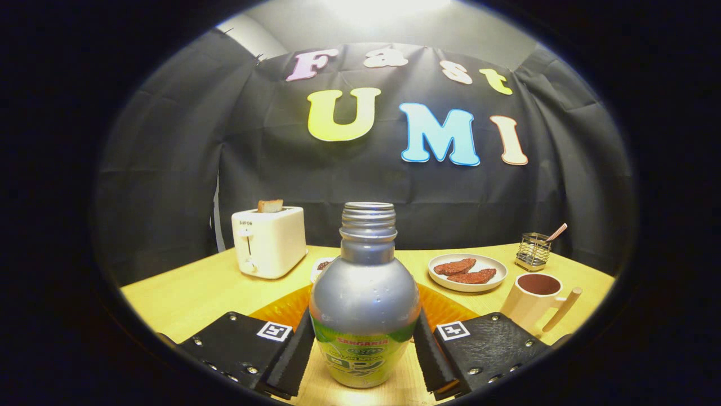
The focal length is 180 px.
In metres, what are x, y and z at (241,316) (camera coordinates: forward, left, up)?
(0.066, 0.067, -0.066)

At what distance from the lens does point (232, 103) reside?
613 millimetres

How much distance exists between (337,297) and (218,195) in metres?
0.907

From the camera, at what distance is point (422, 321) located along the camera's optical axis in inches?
3.24

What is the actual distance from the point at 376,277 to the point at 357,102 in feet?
2.535

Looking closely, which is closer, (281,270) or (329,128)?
(281,270)

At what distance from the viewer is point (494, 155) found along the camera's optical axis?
0.624m

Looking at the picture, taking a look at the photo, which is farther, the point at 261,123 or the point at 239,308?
the point at 261,123

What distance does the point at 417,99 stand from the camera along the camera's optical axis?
628mm

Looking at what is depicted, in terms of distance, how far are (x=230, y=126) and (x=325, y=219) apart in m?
0.737

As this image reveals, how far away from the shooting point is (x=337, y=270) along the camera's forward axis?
9.3 centimetres

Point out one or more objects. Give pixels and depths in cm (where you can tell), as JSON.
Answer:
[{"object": "orange coaster", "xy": [281, 310], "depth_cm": 8.9}, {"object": "small dish", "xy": [320, 265]}, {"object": "white plate", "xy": [467, 287], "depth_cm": 28.3}, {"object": "wooden table", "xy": [186, 299]}, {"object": "cream cup", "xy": [530, 304]}, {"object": "uncapped silver bottle", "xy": [365, 304], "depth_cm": 7.7}]

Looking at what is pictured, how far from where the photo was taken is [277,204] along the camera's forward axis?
43.8 centimetres

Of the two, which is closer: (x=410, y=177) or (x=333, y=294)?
(x=333, y=294)

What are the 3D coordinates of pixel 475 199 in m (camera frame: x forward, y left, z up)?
(0.637, -0.432, 0.046)

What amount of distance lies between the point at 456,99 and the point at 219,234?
1.346 metres

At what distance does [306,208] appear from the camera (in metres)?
0.674

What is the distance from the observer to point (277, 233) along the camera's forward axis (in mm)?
351
